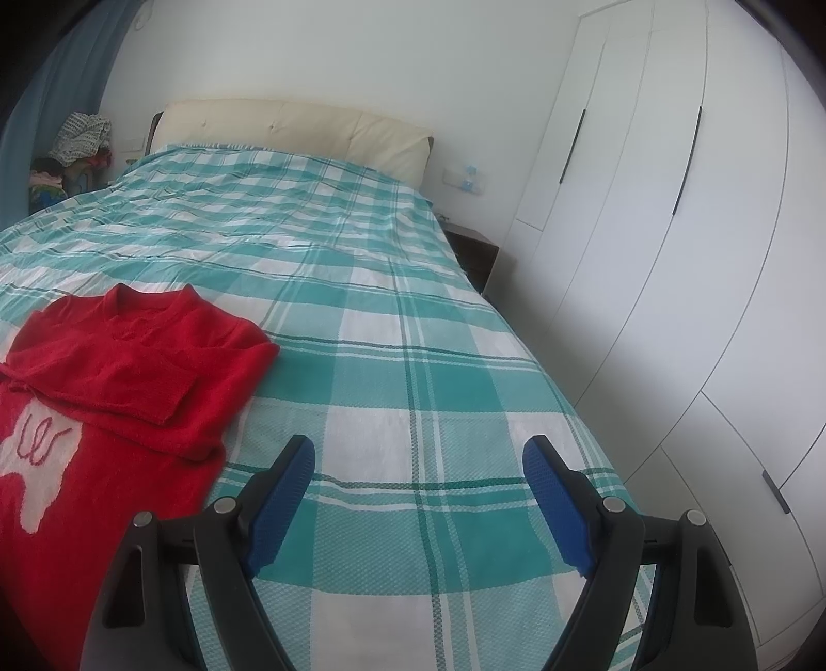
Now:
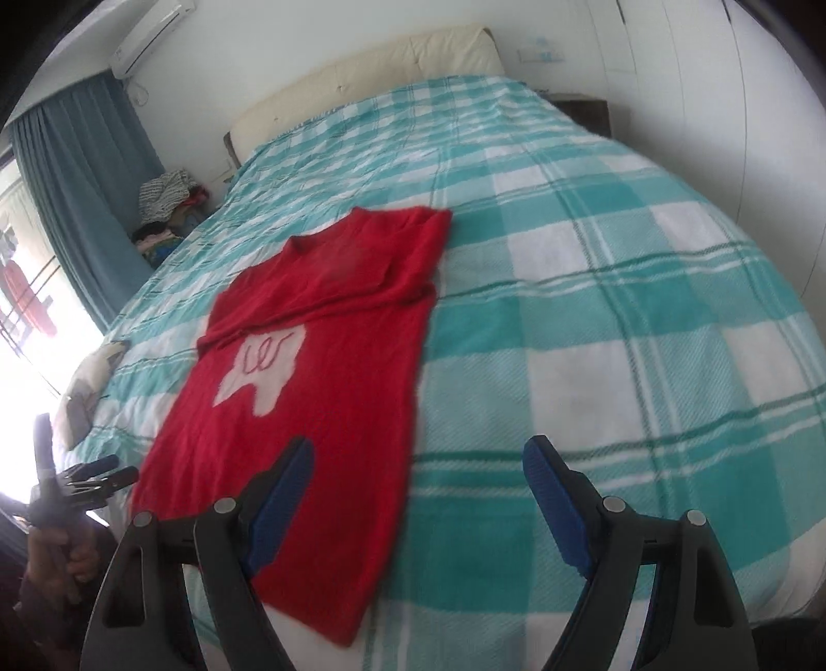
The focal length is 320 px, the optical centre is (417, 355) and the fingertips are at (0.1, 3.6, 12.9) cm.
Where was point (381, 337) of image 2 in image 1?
[152, 498]
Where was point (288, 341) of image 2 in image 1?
[63, 441]
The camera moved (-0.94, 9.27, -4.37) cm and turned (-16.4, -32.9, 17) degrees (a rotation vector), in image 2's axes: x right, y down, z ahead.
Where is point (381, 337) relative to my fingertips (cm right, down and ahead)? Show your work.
Match in image 1: (152, 498)
Lens distortion: too large to triangulate
Depth ~ 28.0 cm
Right of the camera = (x - centre x) * depth / focal length = (381 - 417) * 28.0 / 320 = -3.1 cm
Down from the camera = (y - centre y) * depth / focal length = (337 - 355) * 28.0 / 320 = -1.6 cm
Offset = (right, down, depth) - fingertips = (-3.1, -1.6, 28.0) - (0.1, 3.6, 12.9) = (-3.2, -5.2, 15.1) cm
Between the fingers? no
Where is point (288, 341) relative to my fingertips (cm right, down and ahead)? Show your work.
Match in image 1: (63, 441)
Lens distortion: too large to triangulate
Depth ~ 32.4 cm
Right of the camera ~ -13.8 cm
Down from the camera ~ -1.4 cm
Offset = (right, down, depth) - fingertips = (-13.8, -1.4, 32.4) - (0.1, 3.6, 12.9) = (-13.9, -5.0, 19.5) cm
Between the fingers? no
